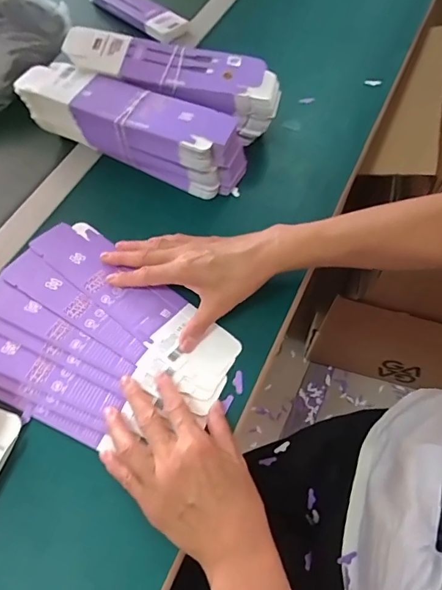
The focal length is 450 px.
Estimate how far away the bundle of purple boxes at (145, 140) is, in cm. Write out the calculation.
Endpoints: (13, 84), (246, 167)
Actual size ≈ 29.4 cm
Size in the image = sqrt((246 - 13)^2 + (167 - 84)^2) = 247 px
Distance from the camera = focal length * actual size / size in the image = 450 * 29.4 / 247 = 53.6 cm
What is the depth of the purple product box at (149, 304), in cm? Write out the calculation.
Endpoints: (52, 229), (227, 372)
Actual size ≈ 23.5 cm
Size in the image = sqrt((227 - 52)^2 + (372 - 229)^2) = 226 px
Distance from the camera = focal length * actual size / size in the image = 450 * 23.5 / 226 = 46.8 cm
